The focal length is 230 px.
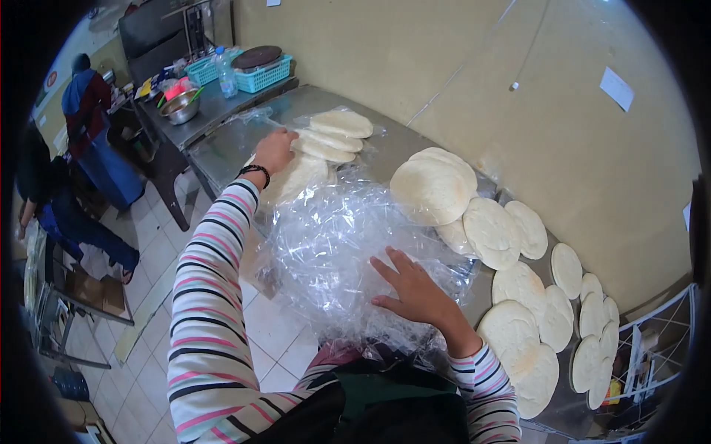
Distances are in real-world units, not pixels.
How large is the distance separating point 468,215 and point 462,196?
5.1cm

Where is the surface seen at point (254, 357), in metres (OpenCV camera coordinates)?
(-0.510, 0.612, 0.891)

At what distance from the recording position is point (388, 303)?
0.332 metres

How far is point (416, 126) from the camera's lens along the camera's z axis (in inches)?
27.90

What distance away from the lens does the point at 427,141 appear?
71.4cm

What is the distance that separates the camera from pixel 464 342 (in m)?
0.277

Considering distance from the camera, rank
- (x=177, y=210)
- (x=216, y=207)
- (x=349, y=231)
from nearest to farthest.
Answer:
(x=216, y=207) < (x=349, y=231) < (x=177, y=210)

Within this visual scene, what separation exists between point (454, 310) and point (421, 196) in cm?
30.1

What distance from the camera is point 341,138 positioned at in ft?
1.834

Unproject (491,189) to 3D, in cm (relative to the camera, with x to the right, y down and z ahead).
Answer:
(42.3, -13.6, 63.8)

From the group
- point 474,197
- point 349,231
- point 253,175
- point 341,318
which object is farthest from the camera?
point 474,197

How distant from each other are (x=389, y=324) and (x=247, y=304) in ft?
2.982

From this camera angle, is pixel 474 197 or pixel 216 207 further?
pixel 474 197

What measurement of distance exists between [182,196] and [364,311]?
1.525m

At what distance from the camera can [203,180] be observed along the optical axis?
2.310 feet

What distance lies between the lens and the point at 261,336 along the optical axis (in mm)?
937

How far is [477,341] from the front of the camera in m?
0.281

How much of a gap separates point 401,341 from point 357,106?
2.655 ft

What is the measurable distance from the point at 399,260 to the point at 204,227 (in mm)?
300

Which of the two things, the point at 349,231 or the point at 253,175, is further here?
the point at 349,231

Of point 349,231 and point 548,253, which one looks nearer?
point 349,231

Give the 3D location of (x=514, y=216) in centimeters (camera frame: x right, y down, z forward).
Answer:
(47.1, -4.5, 57.4)

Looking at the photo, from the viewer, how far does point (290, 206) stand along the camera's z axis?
425 millimetres
